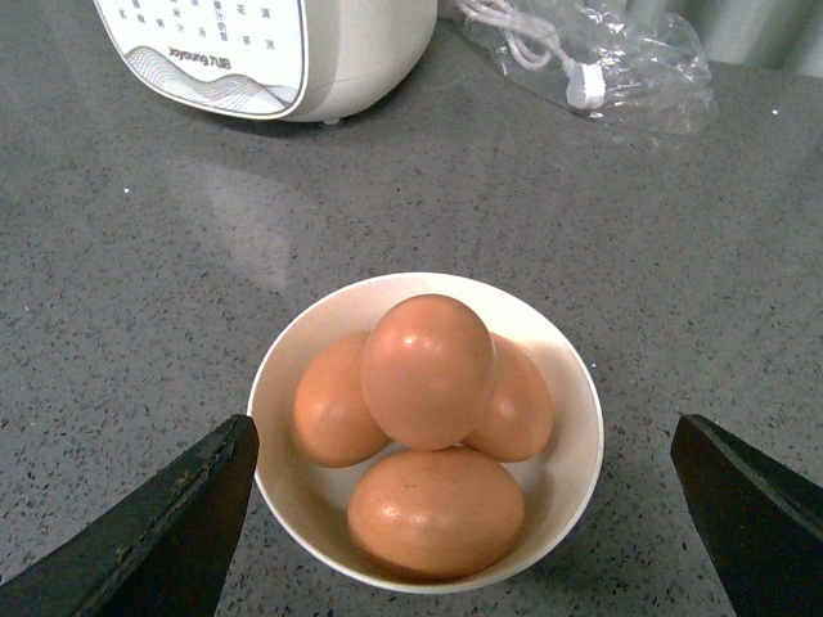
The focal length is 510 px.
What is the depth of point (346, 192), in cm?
31.7
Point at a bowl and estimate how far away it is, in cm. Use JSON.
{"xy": [304, 494], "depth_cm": 16.8}
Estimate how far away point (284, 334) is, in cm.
18.3
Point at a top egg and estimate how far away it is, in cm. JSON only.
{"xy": [430, 359], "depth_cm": 14.0}
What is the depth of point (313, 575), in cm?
17.6
